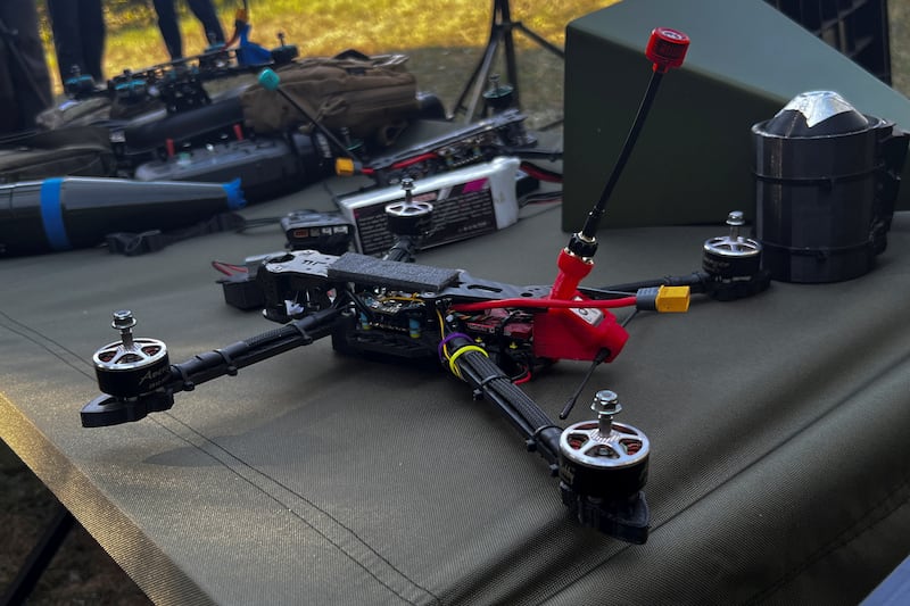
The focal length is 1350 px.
Who is nearer to the camera, the drone antenna at (585, 239) or the brushless motor bell at (604, 454)? The brushless motor bell
Camera distance of the carbon fiber drone arm at (159, 380)? 739 mm
How far does the black foam padding at (391, 273) lie from the point of view of this shot? 798 mm
